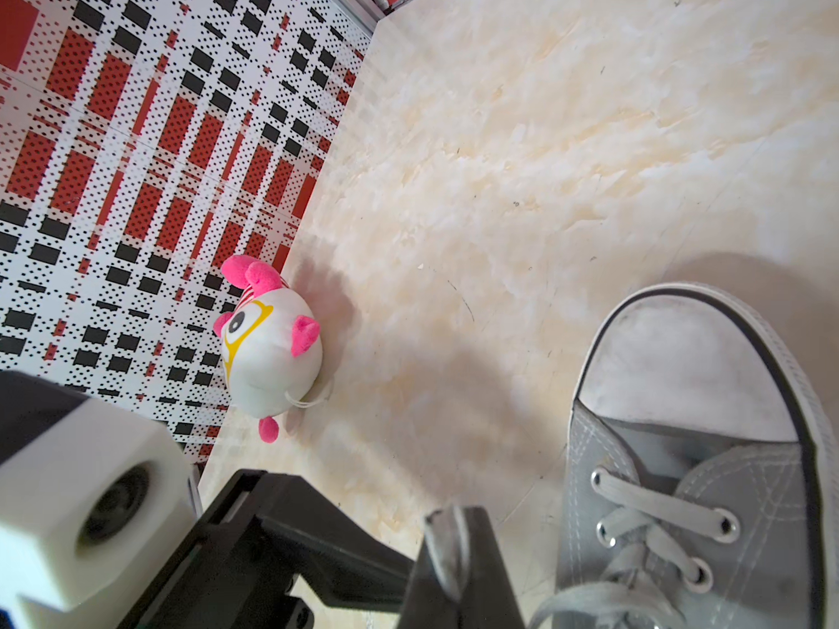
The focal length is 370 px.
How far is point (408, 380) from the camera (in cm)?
29.6
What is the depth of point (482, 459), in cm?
22.8
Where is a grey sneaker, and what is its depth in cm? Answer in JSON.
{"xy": [708, 566], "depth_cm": 11.5}
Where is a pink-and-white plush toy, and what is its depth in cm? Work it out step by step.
Position in the image: (271, 330)
Edges: (222, 356), (319, 332)
Size in the image = √((319 − 222)² + (356 − 332)²) = 100 px
True size ≈ 9.6 cm
Distance = focal length × true size ÷ size in the image = 370 × 9.6 ÷ 100 = 35.5 cm
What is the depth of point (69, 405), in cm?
9.2
